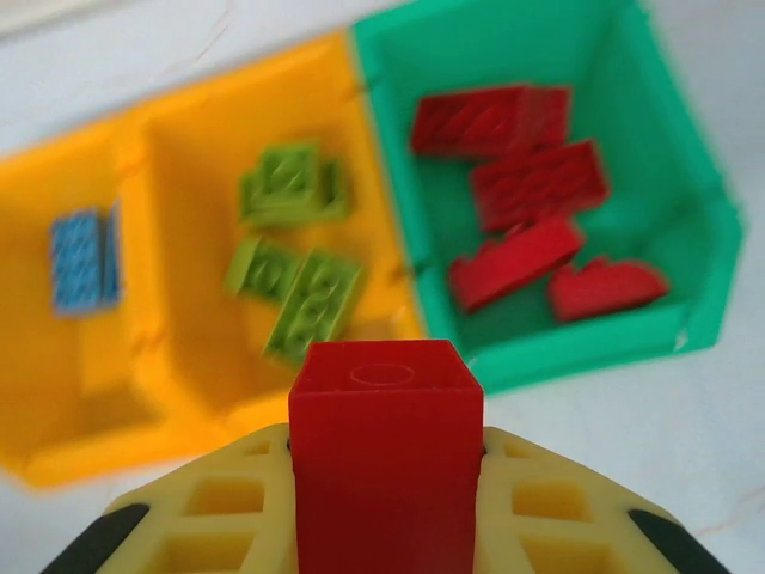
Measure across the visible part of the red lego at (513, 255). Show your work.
Actual size ≈ 2.4 cm
Endpoints: (505, 238), (527, 283)
Size in pixels = √((527 - 505)² + (283 - 238)²) = 50 px
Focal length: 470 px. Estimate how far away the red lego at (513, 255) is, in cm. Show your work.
Distance from the camera = focal length × actual size / size in pixels = 470 × 2.4 / 50 = 22.6 cm
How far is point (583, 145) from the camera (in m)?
0.238
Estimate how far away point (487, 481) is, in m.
0.070
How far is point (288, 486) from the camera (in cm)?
6.8
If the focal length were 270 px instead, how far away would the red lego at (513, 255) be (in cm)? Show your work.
Distance from the camera = focal length × actual size / size in pixels = 270 × 2.4 / 50 = 13.0 cm
